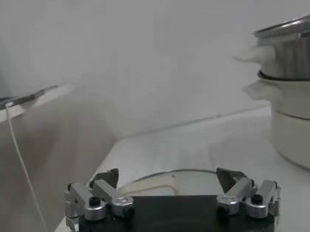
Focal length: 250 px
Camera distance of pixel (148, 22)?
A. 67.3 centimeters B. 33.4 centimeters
A
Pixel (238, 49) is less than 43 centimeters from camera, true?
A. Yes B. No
B
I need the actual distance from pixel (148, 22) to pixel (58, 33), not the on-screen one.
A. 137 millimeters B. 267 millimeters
B
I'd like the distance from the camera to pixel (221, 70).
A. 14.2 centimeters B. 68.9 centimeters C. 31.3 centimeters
B
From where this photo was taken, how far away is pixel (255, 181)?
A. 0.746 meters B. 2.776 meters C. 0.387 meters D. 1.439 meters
C
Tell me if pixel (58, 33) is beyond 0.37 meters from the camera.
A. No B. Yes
B
